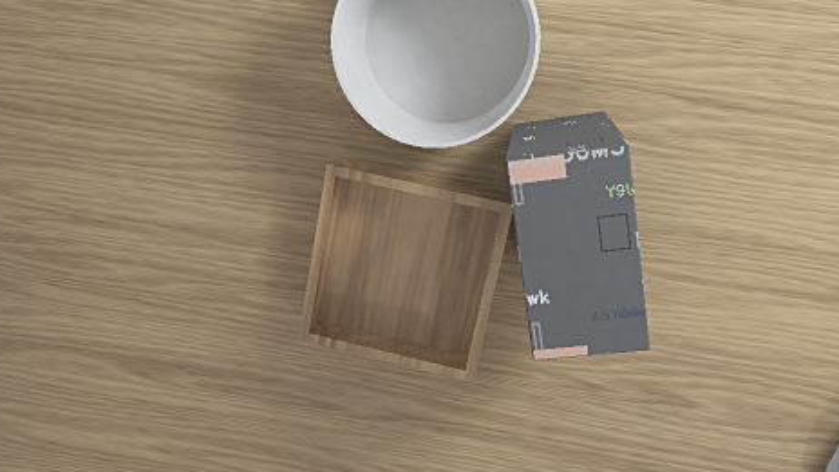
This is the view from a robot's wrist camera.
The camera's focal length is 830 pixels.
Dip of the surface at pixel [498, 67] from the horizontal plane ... 0 degrees
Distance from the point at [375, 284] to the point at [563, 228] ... 18.8 cm
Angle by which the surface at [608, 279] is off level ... 0 degrees
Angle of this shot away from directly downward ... 16 degrees
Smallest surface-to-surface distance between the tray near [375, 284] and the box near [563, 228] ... 0.5 cm
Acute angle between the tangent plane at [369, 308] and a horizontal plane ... 0 degrees
